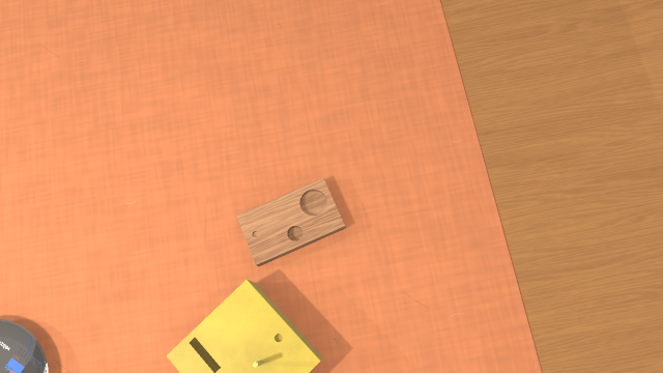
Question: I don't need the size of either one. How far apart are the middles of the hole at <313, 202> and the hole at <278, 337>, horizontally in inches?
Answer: Approx. 6 inches

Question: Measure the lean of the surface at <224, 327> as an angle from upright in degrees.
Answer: Approx. 90°

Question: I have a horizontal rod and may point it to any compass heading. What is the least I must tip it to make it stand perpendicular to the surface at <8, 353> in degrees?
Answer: Approx. 90°

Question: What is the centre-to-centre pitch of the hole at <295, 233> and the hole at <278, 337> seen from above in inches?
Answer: Approx. 4 inches

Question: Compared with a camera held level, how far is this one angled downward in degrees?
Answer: Approx. 75°

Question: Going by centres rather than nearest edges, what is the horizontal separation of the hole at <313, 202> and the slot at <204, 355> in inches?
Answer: Approx. 8 inches

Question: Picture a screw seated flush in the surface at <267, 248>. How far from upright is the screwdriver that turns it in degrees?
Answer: Approx. 0°

